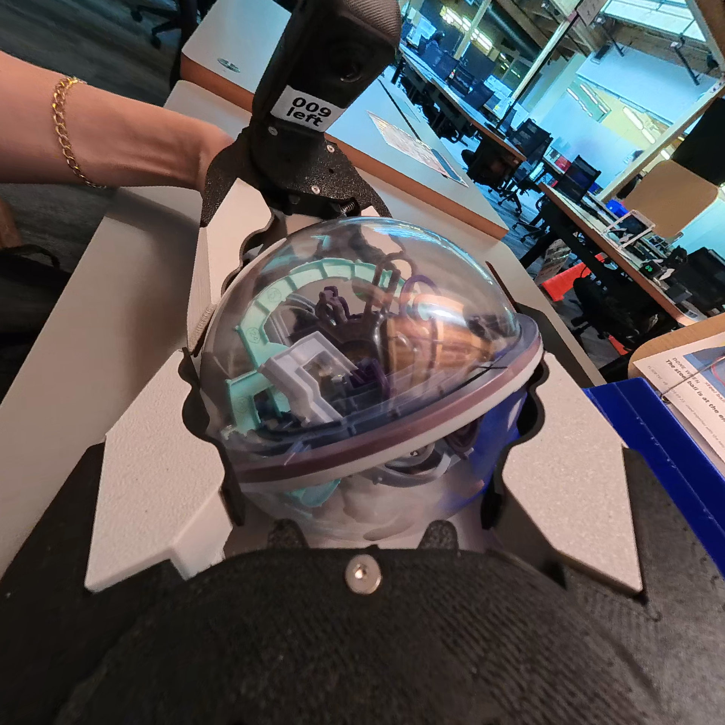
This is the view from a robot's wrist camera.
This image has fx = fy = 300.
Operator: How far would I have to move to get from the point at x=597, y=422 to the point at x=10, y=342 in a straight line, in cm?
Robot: The point at x=597, y=422 and the point at x=10, y=342 sit about 36.7 cm from each other.
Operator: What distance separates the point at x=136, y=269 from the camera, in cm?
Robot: The estimated depth of the point at x=136, y=269 from the camera is 23.0 cm.
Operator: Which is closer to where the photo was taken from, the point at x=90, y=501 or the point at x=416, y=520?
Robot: Looking at the point at x=90, y=501 and the point at x=416, y=520, what sits nearer the lens is the point at x=90, y=501.
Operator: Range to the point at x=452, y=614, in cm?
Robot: The point at x=452, y=614 sits 4.5 cm from the camera.
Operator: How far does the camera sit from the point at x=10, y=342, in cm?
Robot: Relative to the camera, the point at x=10, y=342 sits at a depth of 23.3 cm.
